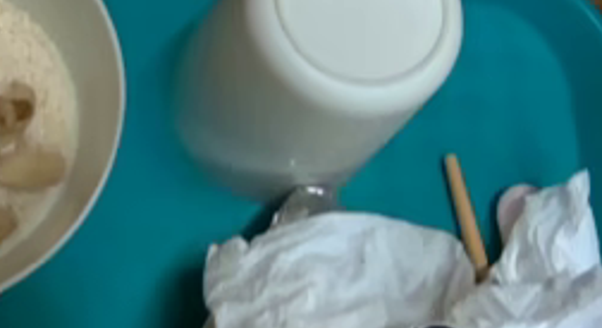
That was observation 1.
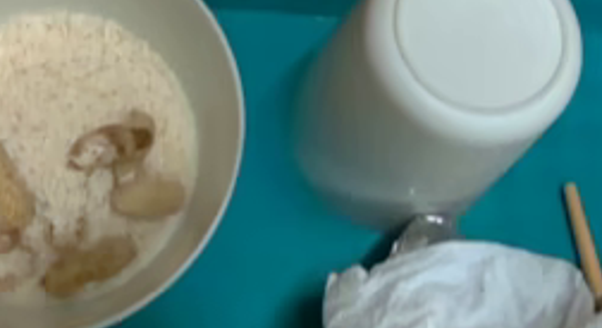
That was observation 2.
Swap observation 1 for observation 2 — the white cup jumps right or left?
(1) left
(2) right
2
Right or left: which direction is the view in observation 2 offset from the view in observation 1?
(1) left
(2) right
1
